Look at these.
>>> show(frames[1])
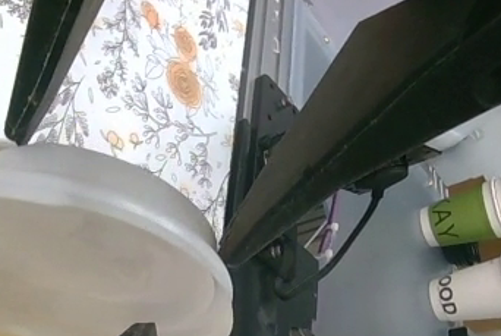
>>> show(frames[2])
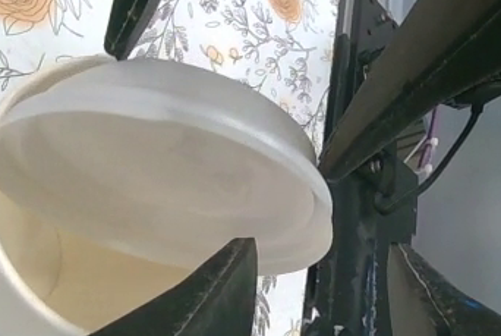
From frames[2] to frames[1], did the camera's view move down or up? up
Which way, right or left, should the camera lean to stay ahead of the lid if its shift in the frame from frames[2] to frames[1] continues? left
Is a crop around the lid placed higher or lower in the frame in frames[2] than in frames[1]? higher
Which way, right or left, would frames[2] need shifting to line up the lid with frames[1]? left
